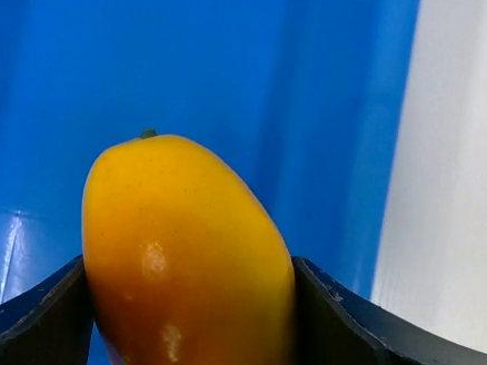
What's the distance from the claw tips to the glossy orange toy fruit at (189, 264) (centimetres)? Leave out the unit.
4.1
